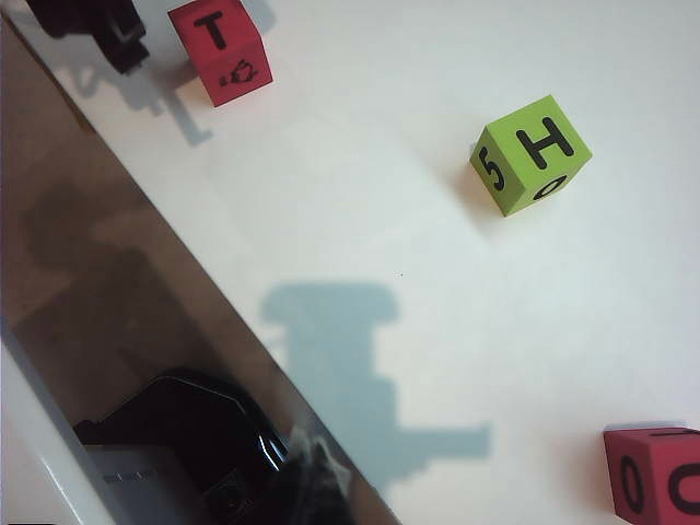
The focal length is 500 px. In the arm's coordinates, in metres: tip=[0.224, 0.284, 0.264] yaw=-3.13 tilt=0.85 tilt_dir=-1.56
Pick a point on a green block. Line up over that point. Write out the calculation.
Green block: at (531, 152)
Spot straight below the gripper: (343, 428)
Gap right in the picture ≈ 0.116 m
Gap up in the picture ≈ 0.172 m
Picture right, in the arm's axes = (cos(yaw), sin(yaw)) = (cos(-3.13), sin(-3.13)) = (-1.000, -0.012)
Picture up, in the arm's axes = (-sin(yaw), cos(yaw)) = (0.012, -1.000)
Move = gap right × picture right + gap up × picture up = 0.116 × (-1.000, -0.012) + 0.172 × (0.012, -1.000) = (-0.114, -0.173) m
Goal = tip + move = (0.224, 0.284) + (-0.114, -0.173) = (0.110, 0.111) m
Length of the move = √((-0.114)² + (-0.173)²) = 0.207 m
Lined up already (within 0.02 m)? 0.207 ≥ 0.02, so no
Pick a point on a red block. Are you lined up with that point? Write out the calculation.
Red block: at (220, 37)
Spot straight below the gripper: (343, 428)
Gap right in the picture ≈ -0.092 m
Gap up in the picture ≈ 0.256 m
Picture right, in the arm's axes = (cos(yaw), sin(yaw)) = (cos(-3.13), sin(-3.13)) = (-1.000, -0.012)
Picture up, in the arm's axes = (-sin(yaw), cos(yaw)) = (0.012, -1.000)
Move = gap right × picture right + gap up × picture up = -0.092 × (-1.000, -0.012) + 0.256 × (0.012, -1.000) = (0.095, -0.255) m
Goal = tip + move = (0.224, 0.284) + (0.095, -0.255) = (0.319, 0.029) m
Length of the move = √(0.095² + (-0.255)²) = 0.272 m
Lined up (within 0.02 m)? 0.272 ≥ 0.02, so no
